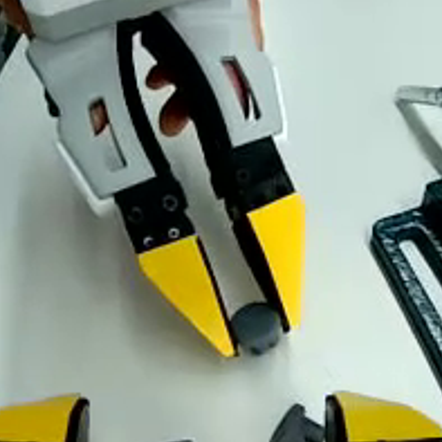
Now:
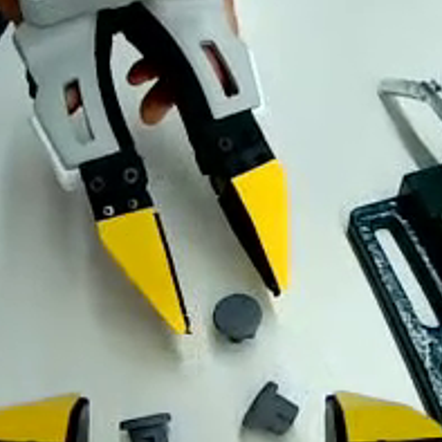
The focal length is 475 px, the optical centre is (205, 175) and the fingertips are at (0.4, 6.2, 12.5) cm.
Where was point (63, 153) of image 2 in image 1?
[92, 179]
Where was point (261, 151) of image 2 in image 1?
[280, 183]
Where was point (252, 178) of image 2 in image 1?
[268, 212]
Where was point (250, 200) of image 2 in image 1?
[262, 231]
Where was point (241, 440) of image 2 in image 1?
out of view
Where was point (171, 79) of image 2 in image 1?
[189, 92]
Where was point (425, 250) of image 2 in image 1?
out of view
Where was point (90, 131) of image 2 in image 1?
[121, 155]
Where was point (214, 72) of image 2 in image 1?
[234, 92]
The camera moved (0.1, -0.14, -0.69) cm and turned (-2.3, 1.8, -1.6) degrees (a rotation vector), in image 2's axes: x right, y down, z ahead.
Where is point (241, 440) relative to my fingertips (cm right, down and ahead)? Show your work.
In image 1: out of view, so can't triangulate
Depth ≈ 14.8 cm
Right of the camera ≈ 1.3 cm
Down from the camera ≈ 9.3 cm
From the fingertips = (right, down, depth) - fingertips = (1.3, 9.3, 14.8) - (0.4, 6.2, 12.5) = (0.9, 3.1, 2.3) cm
Would the fingertips close on that exact spot? no
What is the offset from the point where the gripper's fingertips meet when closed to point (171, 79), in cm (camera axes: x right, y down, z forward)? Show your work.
In image 1: (189, 92)
Lens distortion: small
With the camera's turn undone = (189, 92) rotated by (2.3, -1.8, 1.6) degrees = (176, 71)
Parallax in y = 71 - 79 = -8 px, too small to triangulate
Depth ≈ 20.5 cm
Right of the camera = (x - centre x) · depth / focal length = (171 - 205) · 20.5 / 475 = -1.5 cm
Down from the camera = (y - centre y) · depth / focal length = (79 - 175) · 20.5 / 475 = -4.1 cm
From the fingertips = (right, down, depth) - fingertips = (-1.5, -4.1, 20.5) - (0.4, 6.2, 12.5) = (-1.9, -10.3, 8.0) cm
Would the fingertips close on that exact spot? no
